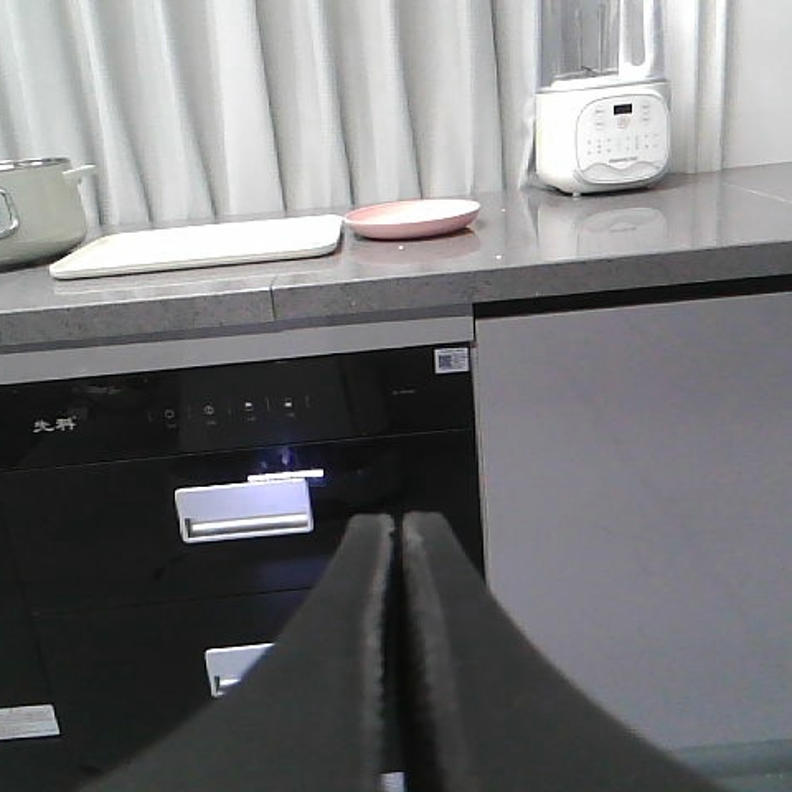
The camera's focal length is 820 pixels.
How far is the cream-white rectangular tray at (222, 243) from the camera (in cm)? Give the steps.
Real size ≈ 38.1 cm
Opposite edges: (60, 259), (338, 233)
Size in pixels = √((338 − 60)² + (259 − 233)²) = 279 px
Distance = focal length × real size / size in pixels = 820 × 38.1 / 279 = 112.0 cm
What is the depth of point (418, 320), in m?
0.95
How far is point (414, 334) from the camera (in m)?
0.96
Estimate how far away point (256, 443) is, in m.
1.00
